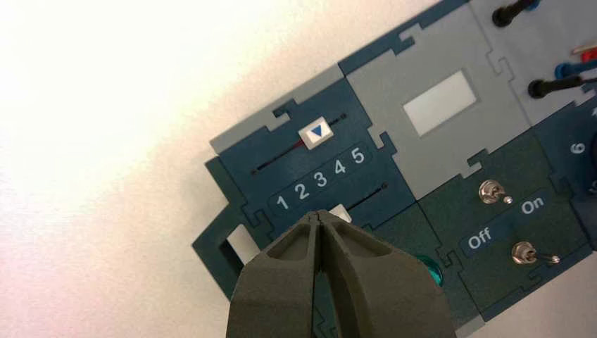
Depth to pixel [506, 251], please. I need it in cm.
22.2 cm
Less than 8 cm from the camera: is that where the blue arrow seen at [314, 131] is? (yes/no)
no
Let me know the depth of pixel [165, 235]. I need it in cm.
28.7 cm
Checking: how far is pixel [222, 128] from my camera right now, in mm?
285 mm
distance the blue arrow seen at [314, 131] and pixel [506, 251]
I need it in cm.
16.8 cm
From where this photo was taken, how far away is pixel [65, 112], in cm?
27.2 cm
